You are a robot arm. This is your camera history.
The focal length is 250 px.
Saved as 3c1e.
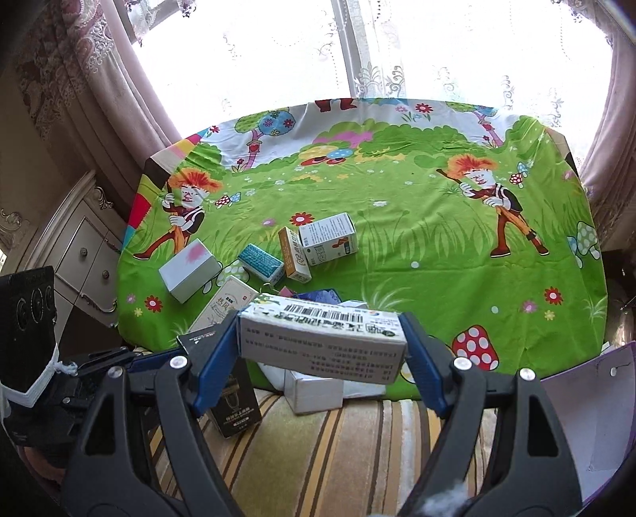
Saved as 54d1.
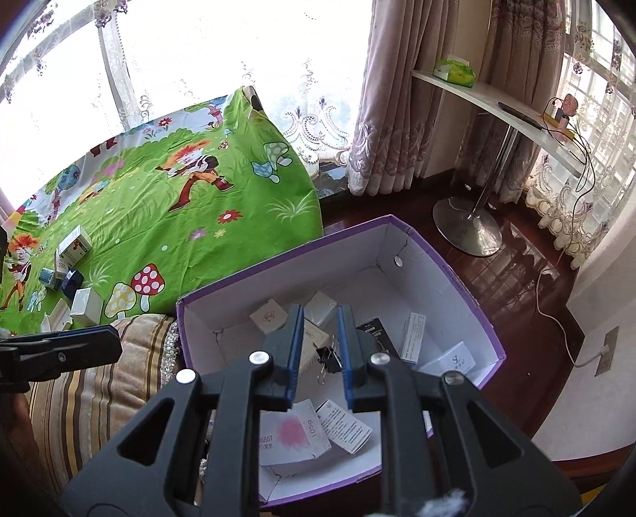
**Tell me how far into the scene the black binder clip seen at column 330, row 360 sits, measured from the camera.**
0.288 m.

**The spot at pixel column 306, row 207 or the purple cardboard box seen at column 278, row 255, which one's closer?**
The purple cardboard box seen at column 278, row 255.

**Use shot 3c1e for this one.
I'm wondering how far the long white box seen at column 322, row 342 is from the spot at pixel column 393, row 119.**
0.566 m.

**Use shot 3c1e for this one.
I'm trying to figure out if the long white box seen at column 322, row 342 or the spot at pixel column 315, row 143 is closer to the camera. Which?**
The long white box seen at column 322, row 342.

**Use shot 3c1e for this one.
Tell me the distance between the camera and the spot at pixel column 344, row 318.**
0.107 m.

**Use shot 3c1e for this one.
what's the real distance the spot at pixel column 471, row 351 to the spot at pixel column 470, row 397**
0.212 m.

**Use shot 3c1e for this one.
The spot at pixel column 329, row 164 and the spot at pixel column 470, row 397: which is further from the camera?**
The spot at pixel column 329, row 164.

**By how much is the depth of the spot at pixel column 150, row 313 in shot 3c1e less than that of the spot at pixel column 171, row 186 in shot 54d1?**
0.081 m.

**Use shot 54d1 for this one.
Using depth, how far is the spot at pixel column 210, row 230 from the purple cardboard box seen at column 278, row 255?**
0.121 m.

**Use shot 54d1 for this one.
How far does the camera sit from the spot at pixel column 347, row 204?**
1.228 m.

